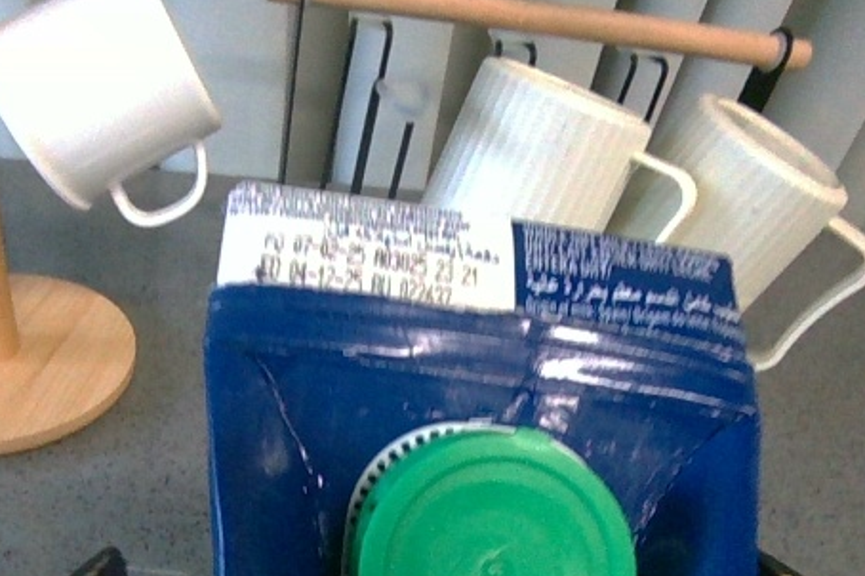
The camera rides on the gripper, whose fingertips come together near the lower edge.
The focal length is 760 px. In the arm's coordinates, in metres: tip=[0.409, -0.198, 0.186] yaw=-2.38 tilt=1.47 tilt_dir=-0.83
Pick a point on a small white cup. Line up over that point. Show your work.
Small white cup: at (770, 195)
Spot straight below the gripper: (414, 559)
Error right in the image ≈ 0.164 m
Error up in the image ≈ 0.222 m
Image right, in the arm's axes = (cos(yaw), sin(yaw)) = (cos(-2.38), sin(-2.38)) = (-0.724, -0.690)
Image up, in the arm's axes = (-sin(yaw), cos(yaw)) = (0.690, -0.724)
Move = error right · image right + error up · image up = 0.164 · (-0.724, -0.690) + 0.222 · (0.690, -0.724) = (0.034, -0.274) m
Goal = tip + move = (0.409, -0.198) + (0.034, -0.274) = (0.443, -0.472) m
Length of the move = √(0.034² + (-0.274)²) = 0.276 m
Lined up before moving (within 0.02 m)? 0.276 ≥ 0.02, so no
